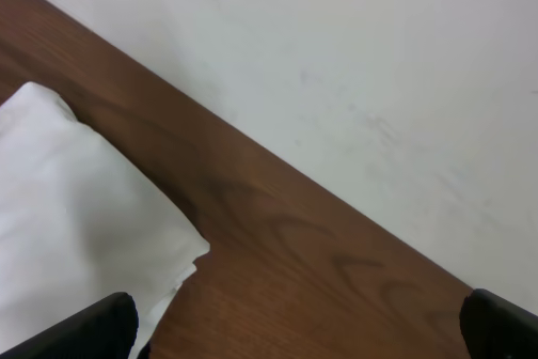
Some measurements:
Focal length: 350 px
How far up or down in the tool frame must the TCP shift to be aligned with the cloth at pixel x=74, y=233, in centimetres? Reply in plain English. Shift 6.5 cm down.
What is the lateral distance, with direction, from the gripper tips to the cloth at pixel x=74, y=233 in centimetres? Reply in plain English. Best guess: 16.0 cm to the left.
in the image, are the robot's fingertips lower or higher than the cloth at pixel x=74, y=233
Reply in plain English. The robot's fingertips are lower in the image.
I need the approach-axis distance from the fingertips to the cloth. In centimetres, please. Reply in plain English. Approximately 13.3 cm.
